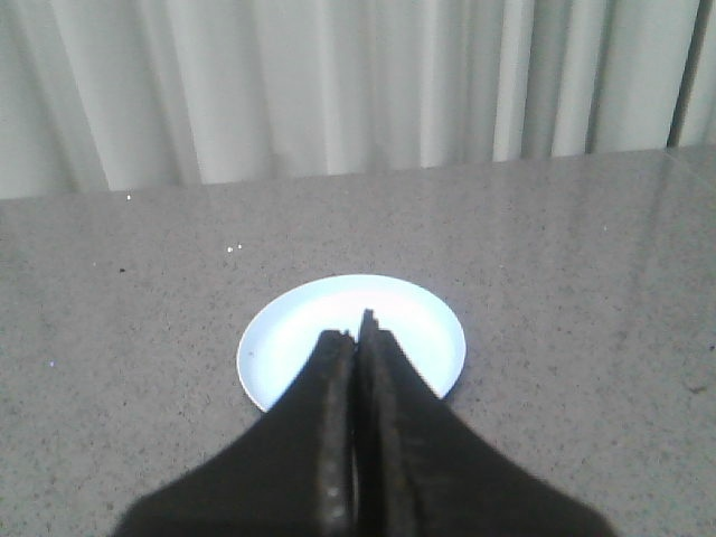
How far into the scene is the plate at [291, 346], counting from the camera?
18.7 in

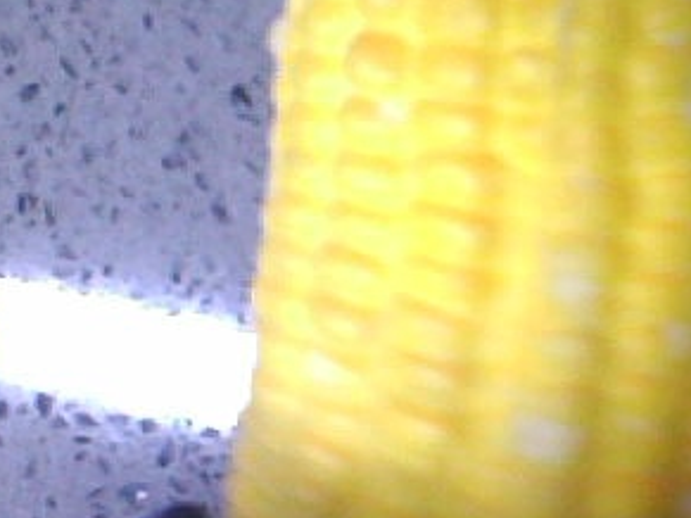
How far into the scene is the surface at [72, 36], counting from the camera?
5.9 in

